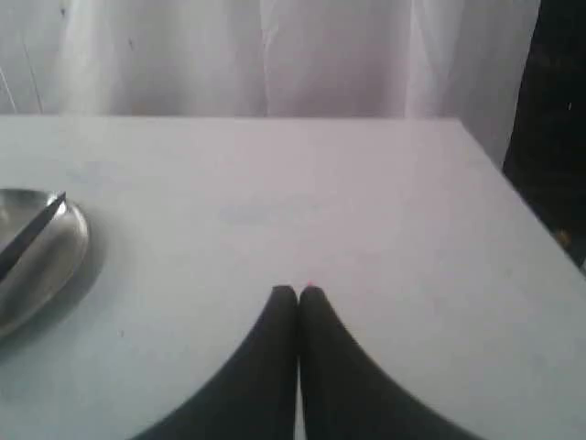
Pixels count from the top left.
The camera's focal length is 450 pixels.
**Depth estimate for the surface at (167, 392), please.**
approx. 31.2 centimeters

**depth from camera for the surface at (66, 358)**
approx. 33.3 centimeters

**Need to know if the surface at (269, 251) is further from the camera than the surface at (230, 107). Yes or no?**
no

**what depth is the surface at (190, 17) at**
approx. 73.0 centimeters

**What's the straight distance from the surface at (66, 358) over to the surface at (269, 251)?**
approx. 19.9 centimeters

**Is the surface at (555, 171) less than 240 centimeters out from the lens? Yes or no?**
yes

